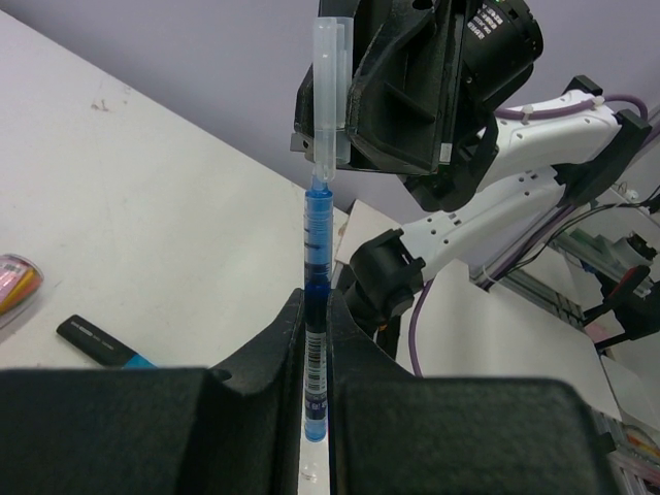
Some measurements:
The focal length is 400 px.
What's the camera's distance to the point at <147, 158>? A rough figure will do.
599 millimetres.

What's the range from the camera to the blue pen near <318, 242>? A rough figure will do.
134 millimetres.

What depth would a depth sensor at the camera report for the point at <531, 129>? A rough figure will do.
359 millimetres.

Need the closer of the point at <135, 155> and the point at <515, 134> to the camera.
The point at <515, 134>.

